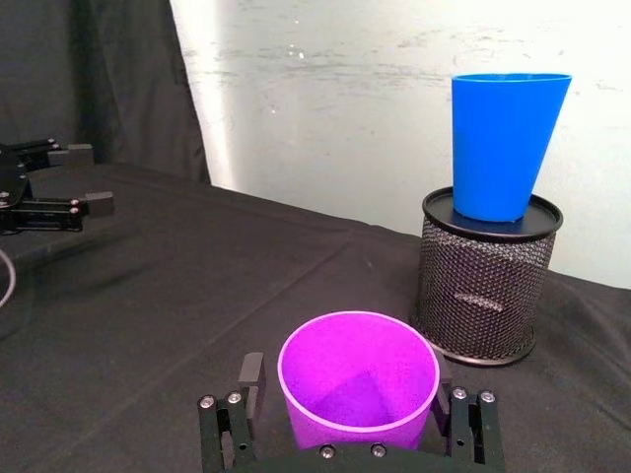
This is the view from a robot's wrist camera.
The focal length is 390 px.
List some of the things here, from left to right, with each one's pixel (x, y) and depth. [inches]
black mesh metal container: [480, 283], 9.2 in
blue plastic cup: [504, 124], 8.2 in

